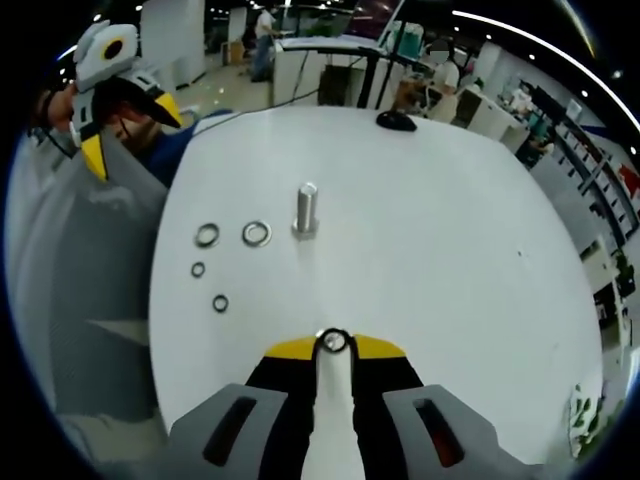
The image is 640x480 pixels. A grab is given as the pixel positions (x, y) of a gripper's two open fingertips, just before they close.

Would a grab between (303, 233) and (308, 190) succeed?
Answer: Yes

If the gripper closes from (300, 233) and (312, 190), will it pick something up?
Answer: Yes

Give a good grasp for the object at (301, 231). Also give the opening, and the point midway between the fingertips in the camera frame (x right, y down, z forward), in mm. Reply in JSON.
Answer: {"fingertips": [[283, 223], [327, 199]], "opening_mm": 56, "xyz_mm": [-22, -34, 219]}

